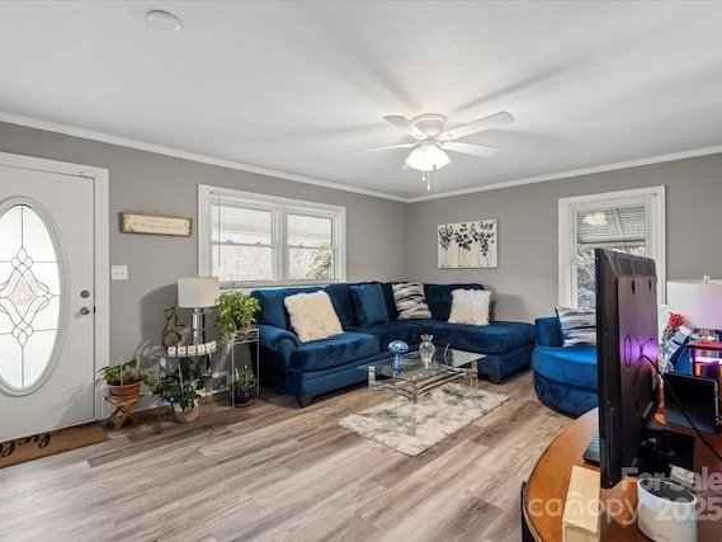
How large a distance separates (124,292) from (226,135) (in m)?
1.63

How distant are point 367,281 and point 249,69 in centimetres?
375

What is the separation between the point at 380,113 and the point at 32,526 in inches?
123

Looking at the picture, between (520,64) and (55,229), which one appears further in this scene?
(55,229)

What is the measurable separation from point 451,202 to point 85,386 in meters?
4.82

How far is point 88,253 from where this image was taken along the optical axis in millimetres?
3145

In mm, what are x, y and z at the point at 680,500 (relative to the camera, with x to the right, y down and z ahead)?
(602, 433, 760)

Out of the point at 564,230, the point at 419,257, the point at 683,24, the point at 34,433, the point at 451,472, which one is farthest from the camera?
the point at 419,257

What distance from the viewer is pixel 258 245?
4418 mm

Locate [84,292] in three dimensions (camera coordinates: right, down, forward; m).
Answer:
(-2.28, 0.18, 3.12)

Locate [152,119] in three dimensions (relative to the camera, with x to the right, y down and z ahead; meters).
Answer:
(-1.59, -1.15, 2.91)

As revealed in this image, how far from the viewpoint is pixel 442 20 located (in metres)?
1.81

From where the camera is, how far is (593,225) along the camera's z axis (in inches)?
180

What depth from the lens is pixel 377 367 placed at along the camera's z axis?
3434 mm

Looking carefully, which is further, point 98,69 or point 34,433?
point 34,433

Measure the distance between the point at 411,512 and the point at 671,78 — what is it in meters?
2.89

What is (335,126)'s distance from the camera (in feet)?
10.1

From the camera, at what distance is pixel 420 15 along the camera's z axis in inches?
69.6

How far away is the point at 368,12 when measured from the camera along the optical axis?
68.3 inches

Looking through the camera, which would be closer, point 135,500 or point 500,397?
point 135,500

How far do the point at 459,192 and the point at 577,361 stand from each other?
2.98m

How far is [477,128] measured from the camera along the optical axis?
259cm

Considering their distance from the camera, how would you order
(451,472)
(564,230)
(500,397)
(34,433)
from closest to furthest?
(451,472), (34,433), (500,397), (564,230)
